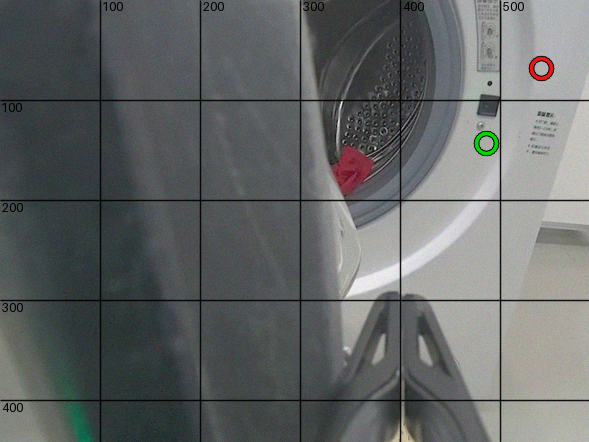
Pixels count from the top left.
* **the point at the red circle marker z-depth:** 377 millimetres
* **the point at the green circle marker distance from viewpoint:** 425 millimetres
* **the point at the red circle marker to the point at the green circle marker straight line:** 88 millimetres
